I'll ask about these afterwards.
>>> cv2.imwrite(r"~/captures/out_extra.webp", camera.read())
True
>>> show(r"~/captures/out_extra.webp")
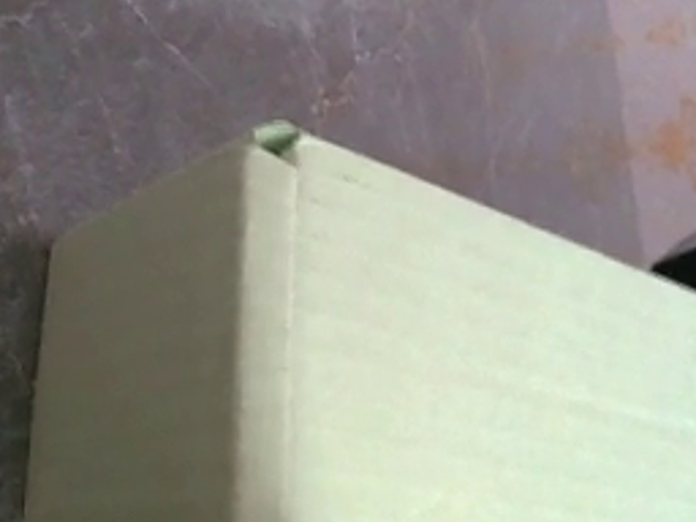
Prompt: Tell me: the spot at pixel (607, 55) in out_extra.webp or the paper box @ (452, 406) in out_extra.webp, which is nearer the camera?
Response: the paper box @ (452, 406) in out_extra.webp

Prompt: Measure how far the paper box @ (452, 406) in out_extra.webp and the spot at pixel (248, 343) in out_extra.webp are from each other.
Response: 28 mm

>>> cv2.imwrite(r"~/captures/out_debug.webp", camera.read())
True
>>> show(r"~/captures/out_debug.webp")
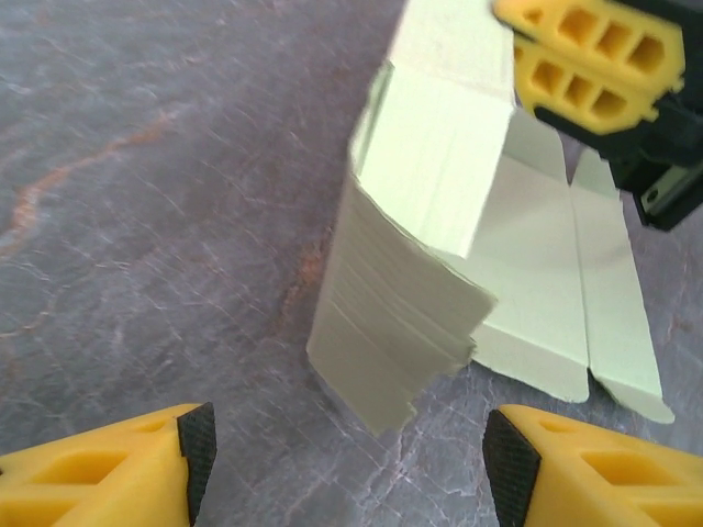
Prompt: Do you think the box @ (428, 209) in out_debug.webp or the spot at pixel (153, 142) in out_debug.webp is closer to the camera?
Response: the box @ (428, 209) in out_debug.webp

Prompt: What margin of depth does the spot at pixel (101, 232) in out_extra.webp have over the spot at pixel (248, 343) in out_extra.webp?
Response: 23 mm

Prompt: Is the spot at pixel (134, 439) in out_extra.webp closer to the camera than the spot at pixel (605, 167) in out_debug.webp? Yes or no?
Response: yes

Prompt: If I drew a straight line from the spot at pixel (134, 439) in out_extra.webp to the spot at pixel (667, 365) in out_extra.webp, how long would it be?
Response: 76 mm

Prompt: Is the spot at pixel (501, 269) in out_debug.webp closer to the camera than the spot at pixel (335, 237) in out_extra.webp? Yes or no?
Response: no

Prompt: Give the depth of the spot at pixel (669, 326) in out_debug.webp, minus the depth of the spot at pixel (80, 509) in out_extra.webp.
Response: 156 mm

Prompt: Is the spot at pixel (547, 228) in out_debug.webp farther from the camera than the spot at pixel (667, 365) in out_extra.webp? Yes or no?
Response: yes

